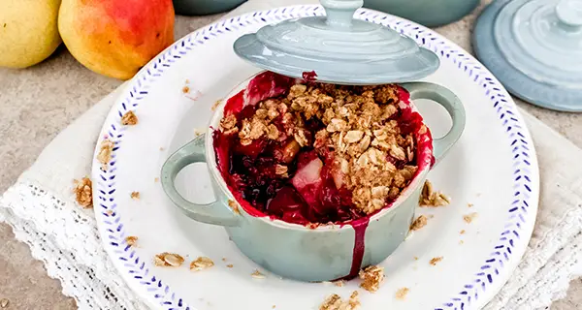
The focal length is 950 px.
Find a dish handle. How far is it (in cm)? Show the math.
Position in the image: (183, 203)
Edges: (176, 151), (215, 224)
Apparent size = √((215 − 176)² + (224 − 151)²) = 83 px
Actual size ≈ 3.7 cm
Depth = focal length × actual size / apparent size = 950 × 3.7 / 83 = 42.3 cm
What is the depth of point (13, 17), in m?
0.529
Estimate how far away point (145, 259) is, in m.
0.441
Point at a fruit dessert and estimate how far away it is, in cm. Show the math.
Position in the image: (318, 149)
Edges: (215, 149), (431, 147)
Apparent size = √((431 − 215)² + (149 − 147)²) = 216 px
Actual size ≈ 10.0 cm
Depth = focal length × actual size / apparent size = 950 × 10.0 / 216 = 44.0 cm
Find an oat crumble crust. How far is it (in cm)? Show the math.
Position in the image: (340, 136)
Edges: (230, 114), (416, 167)
Apparent size = √((416 − 230)² + (167 − 114)²) = 193 px
Actual size ≈ 9.0 cm
Depth = focal length × actual size / apparent size = 950 × 9.0 / 193 = 44.3 cm
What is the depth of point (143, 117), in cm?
50.1
